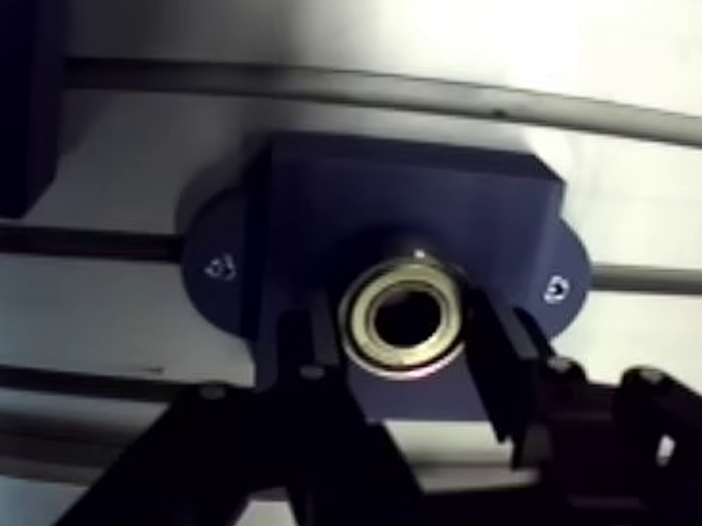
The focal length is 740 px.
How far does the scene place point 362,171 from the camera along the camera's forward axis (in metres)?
0.173

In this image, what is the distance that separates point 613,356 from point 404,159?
110 mm

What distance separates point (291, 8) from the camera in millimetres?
180

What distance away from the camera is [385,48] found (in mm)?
186

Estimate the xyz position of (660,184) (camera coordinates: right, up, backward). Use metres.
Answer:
(0.096, 0.023, -0.211)

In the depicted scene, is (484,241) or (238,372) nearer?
(484,241)

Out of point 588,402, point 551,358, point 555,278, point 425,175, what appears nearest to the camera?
point 588,402

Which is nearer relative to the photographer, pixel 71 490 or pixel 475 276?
pixel 475 276

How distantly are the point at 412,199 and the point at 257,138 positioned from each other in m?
0.047

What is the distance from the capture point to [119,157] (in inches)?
7.56

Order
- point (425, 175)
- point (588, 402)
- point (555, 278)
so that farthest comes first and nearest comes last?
point (555, 278) > point (425, 175) > point (588, 402)

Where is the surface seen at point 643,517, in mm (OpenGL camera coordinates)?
(40, -34, -89)

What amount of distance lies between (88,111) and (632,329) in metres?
0.182

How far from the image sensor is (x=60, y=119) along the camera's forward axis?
0.181m

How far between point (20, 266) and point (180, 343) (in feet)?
0.178

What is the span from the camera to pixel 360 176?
0.569 feet

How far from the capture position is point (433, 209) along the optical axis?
0.180 meters

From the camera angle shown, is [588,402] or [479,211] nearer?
[588,402]

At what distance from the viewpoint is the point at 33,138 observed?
16.1cm

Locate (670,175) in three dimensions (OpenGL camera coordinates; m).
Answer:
(0.099, 0.026, -0.210)

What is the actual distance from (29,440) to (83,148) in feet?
0.351

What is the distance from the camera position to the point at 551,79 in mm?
194

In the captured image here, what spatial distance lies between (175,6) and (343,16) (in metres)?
0.043
